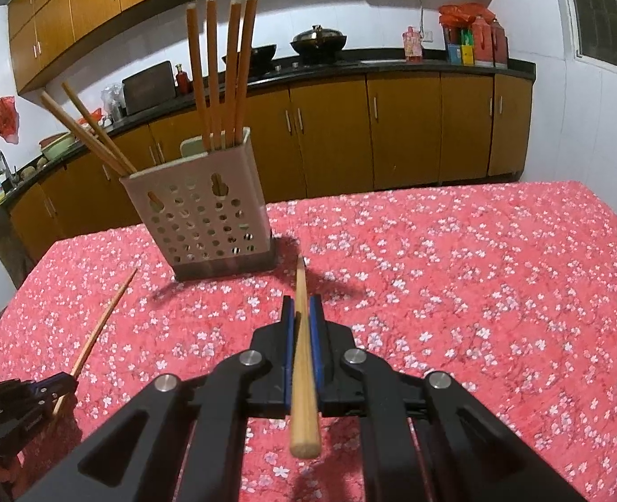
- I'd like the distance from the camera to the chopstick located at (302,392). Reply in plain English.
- Measured from the camera, the chopstick located at (302,392) is 7.1 cm away.
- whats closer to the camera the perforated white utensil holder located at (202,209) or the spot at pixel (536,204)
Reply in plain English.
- Between the perforated white utensil holder located at (202,209) and the spot at pixel (536,204), the one more in the foreground is the perforated white utensil holder located at (202,209).
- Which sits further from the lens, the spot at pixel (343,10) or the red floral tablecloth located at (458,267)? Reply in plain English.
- Between the red floral tablecloth located at (458,267) and the spot at pixel (343,10), the more distant from the lens is the spot at pixel (343,10).
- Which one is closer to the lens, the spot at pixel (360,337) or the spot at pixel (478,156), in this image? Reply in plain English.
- Of the spot at pixel (478,156) and the spot at pixel (360,337), the one nearer the lens is the spot at pixel (360,337).
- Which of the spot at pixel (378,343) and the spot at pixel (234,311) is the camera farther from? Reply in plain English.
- For the spot at pixel (378,343) versus the spot at pixel (234,311), the deeper object is the spot at pixel (234,311).
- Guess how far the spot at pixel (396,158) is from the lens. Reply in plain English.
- The spot at pixel (396,158) is at a depth of 141.0 cm.
